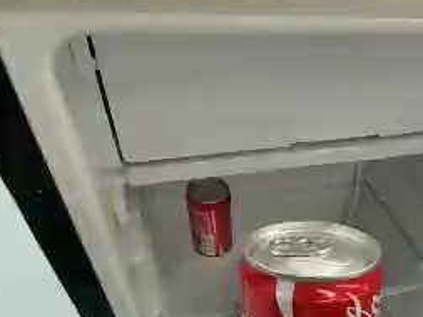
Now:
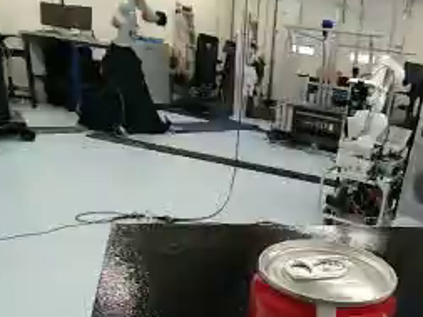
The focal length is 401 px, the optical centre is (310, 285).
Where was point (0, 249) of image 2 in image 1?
out of view
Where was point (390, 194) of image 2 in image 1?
out of view
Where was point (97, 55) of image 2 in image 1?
out of view
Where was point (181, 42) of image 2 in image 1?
out of view
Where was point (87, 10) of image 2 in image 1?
out of view
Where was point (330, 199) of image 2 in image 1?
out of view
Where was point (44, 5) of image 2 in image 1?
out of view
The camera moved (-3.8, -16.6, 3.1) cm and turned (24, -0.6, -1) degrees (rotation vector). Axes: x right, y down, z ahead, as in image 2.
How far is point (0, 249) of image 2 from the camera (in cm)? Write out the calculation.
Same point in image 1: out of view, so can't triangulate
Depth ≈ 198.1 cm
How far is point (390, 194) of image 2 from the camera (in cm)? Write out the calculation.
Same point in image 1: out of view, so can't triangulate
Depth ≈ 296.9 cm
